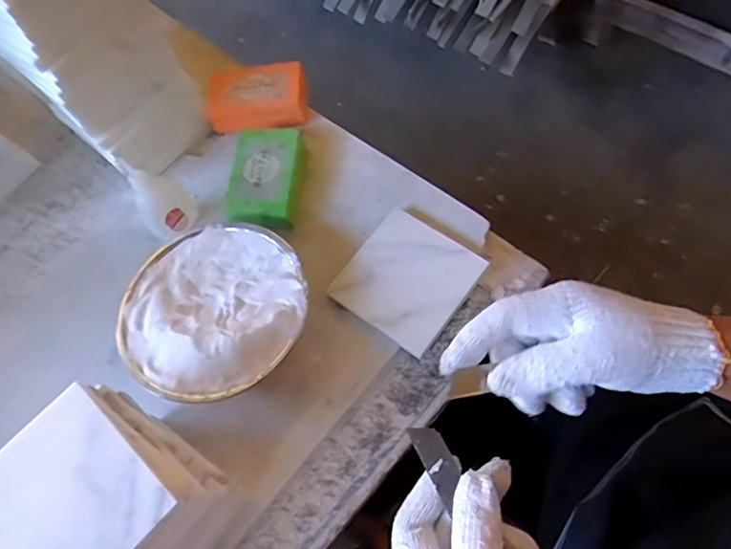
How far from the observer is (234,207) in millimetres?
510

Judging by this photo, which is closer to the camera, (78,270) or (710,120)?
(78,270)

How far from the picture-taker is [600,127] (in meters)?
1.564

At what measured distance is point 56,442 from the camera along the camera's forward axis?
1.073 ft

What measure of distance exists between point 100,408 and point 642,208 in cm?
136.0

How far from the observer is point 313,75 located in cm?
182.0

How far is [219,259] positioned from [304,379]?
127 mm

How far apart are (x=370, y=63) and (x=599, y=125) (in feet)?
2.351

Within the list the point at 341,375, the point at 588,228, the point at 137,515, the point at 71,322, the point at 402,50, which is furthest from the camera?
the point at 402,50

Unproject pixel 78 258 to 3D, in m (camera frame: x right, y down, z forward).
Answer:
(-0.274, -0.015, 0.559)

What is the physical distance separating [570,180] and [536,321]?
1310mm

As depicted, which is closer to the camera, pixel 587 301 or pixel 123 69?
pixel 587 301

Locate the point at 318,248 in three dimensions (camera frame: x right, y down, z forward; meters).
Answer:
(-0.041, -0.023, 0.504)

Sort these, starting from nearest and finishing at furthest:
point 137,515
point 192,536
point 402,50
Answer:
point 137,515
point 192,536
point 402,50

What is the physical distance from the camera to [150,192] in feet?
1.597

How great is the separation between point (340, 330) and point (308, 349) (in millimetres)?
31

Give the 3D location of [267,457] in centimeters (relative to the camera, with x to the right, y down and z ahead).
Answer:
(-7.6, 14.3, 44.1)

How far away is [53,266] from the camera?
560 mm

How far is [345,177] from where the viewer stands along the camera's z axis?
0.536m

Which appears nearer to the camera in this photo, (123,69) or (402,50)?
(123,69)

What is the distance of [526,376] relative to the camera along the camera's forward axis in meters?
0.319

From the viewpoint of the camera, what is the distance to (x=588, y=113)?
5.200ft

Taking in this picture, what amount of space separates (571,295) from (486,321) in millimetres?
53
